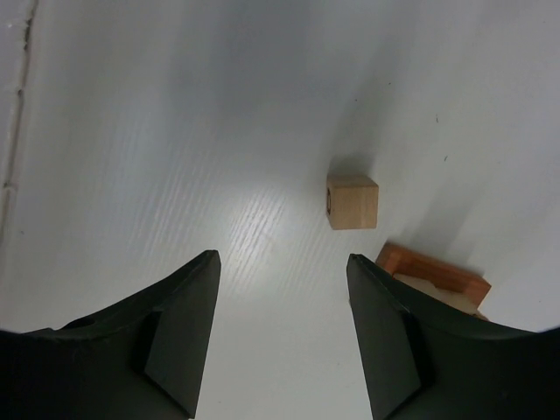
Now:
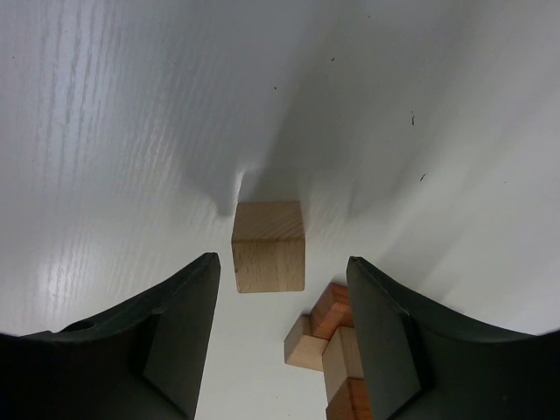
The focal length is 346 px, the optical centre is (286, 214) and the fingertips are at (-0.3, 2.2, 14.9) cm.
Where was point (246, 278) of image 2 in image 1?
[339, 216]
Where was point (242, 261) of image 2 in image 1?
[338, 201]
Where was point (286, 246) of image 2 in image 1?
[367, 191]
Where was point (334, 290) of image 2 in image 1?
[389, 246]
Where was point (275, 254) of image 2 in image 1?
[359, 196]
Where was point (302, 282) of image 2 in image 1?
[375, 222]
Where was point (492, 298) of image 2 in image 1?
[505, 258]
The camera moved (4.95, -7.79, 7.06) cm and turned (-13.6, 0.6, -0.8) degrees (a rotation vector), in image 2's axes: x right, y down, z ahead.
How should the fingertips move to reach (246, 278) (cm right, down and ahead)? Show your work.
Same point in image 1: (339, 216)
Lens distortion: small
With the camera's turn undone = (339, 216) rotated by (13.6, -0.6, 0.8) degrees = (337, 133)
Disparity in y = 133 - 278 = -145 px
Pixels from centre = 133 - 214 = -81 px
Depth = (focal length · move down - pixels from centre · move ahead) / disparity = (346 · (-7.79) - (-81) · 7.06) / (-145) = (-2695.34 - (-571.86)) / (-145) = -2123.48 / (-145) = 14.6 cm
Right of the camera = (x - centre x) · depth / focal length = (246 - 286) · 14.6 / 346 = -1.7 cm
Down from the camera = (y - centre y) · depth / focal length = (278 - 214) · 14.6 / 346 = 2.7 cm
From the fingertips = (right, down, depth) - fingertips = (-1.7, 2.7, 14.6) - (-0.3, 2.2, 14.9) = (-1.4, 0.5, -0.3) cm
Between the fingers? yes
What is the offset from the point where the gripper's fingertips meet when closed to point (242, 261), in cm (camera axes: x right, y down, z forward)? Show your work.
Same point in image 1: (338, 201)
Lens distortion: small
With the camera's turn undone = (338, 201) rotated by (13.6, -0.6, 0.8) degrees = (337, 117)
Disparity in y = 117 - 261 = -144 px
Pixels from centre = 117 - 214 = -97 px
Depth = (focal length · move down - pixels from centre · move ahead) / disparity = (346 · (-7.79) - (-97) · 7.06) / (-144) = (-2695.34 - (-684.82)) / (-144) = -2010.52 / (-144) = 14.0 cm
Right of the camera = (x - centre x) · depth / focal length = (242 - 286) · 14.0 / 346 = -1.8 cm
Down from the camera = (y - centre y) · depth / focal length = (261 - 214) · 14.0 / 346 = 1.9 cm
From the fingertips = (right, down, depth) - fingertips = (-1.8, 1.9, 14.0) - (-0.3, 2.2, 14.9) = (-1.5, -0.3, -0.9) cm
Between the fingers? yes
